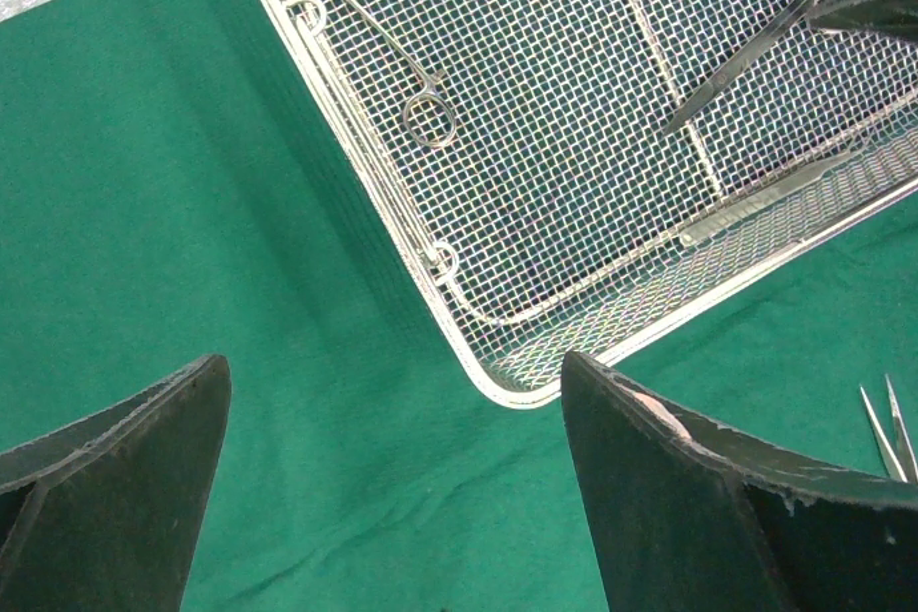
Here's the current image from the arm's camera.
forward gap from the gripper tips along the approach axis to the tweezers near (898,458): 56 mm
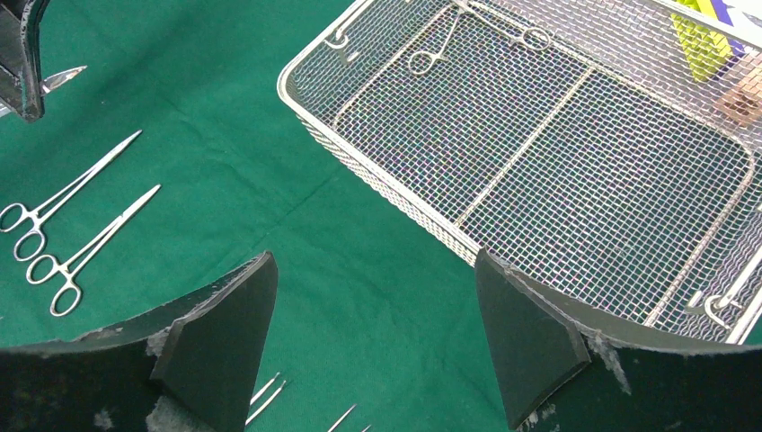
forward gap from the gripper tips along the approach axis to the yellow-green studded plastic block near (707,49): 209 mm
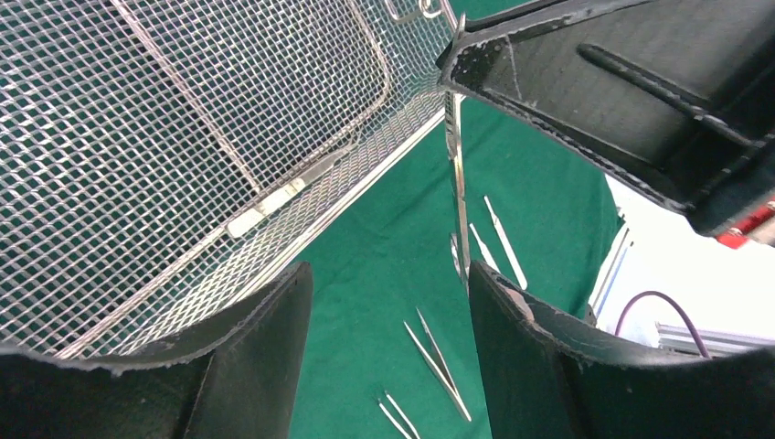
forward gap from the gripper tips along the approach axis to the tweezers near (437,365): 43 mm
